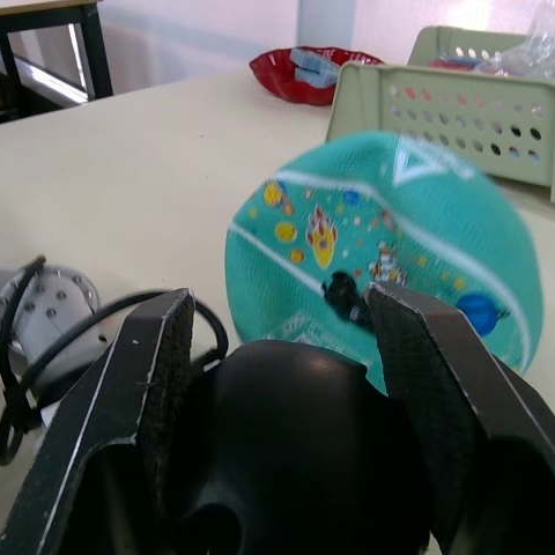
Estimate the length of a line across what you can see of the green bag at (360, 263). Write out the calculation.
Physical size ≈ 16.3 cm
Opposite edges: (227, 280), (532, 242)
Size in the image = √((532 − 227)² + (280 − 242)²) = 307 px
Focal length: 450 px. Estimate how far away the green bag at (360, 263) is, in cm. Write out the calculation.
Depth = focal length × physical size ÷ size in the image = 450 × 16.3 ÷ 307 = 23.9 cm
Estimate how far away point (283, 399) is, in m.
0.074
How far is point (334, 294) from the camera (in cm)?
25.3
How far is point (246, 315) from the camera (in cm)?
27.1
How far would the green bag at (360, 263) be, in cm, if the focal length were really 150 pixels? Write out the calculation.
Depth = focal length × physical size ÷ size in the image = 150 × 16.3 ÷ 307 = 8.0 cm
